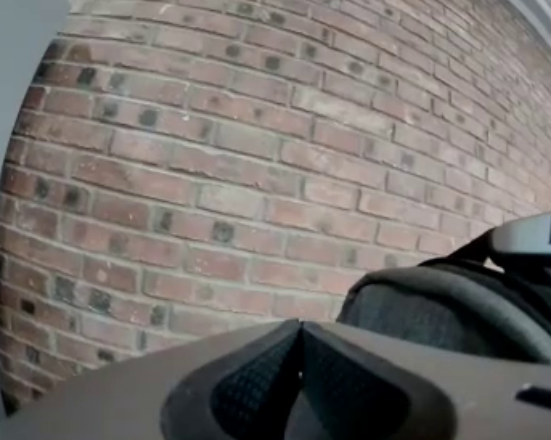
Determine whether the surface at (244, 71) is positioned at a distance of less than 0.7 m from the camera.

Yes.

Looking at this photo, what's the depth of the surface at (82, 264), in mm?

Maybe 392 mm.

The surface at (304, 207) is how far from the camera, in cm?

Roughly 46.4 cm from the viewpoint.

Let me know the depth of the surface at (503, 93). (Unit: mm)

I'd estimate 584 mm.

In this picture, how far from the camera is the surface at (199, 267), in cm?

The depth is 43.3 cm.

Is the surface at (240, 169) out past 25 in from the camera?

No.

